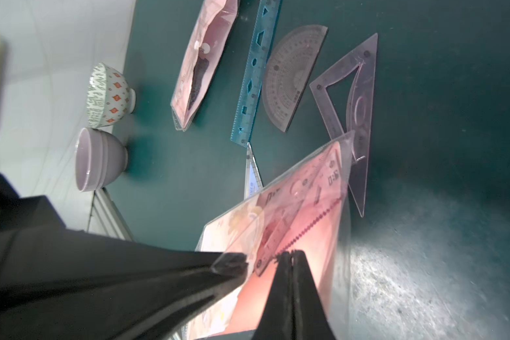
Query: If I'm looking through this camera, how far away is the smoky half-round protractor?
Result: 8.8in
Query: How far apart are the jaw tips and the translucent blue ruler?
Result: 8.1in
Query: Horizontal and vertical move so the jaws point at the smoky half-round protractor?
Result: right: 0.2in, then up: 1.7in
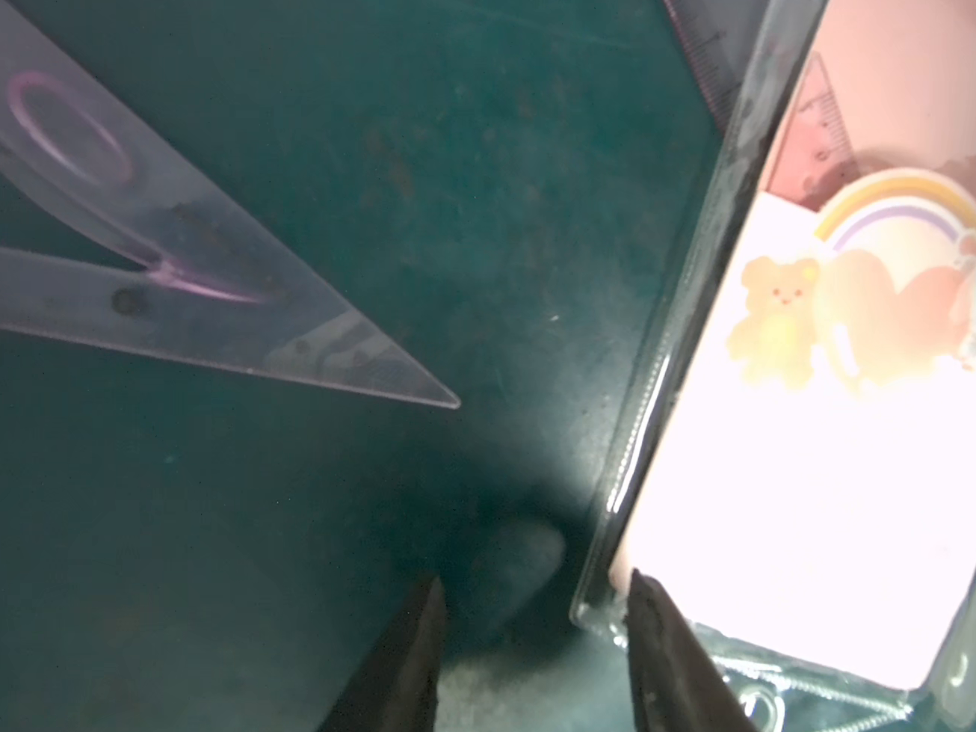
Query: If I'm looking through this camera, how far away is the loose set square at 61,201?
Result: 3.2in
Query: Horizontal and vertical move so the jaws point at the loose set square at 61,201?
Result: left: 3.1in, then up: 2.7in
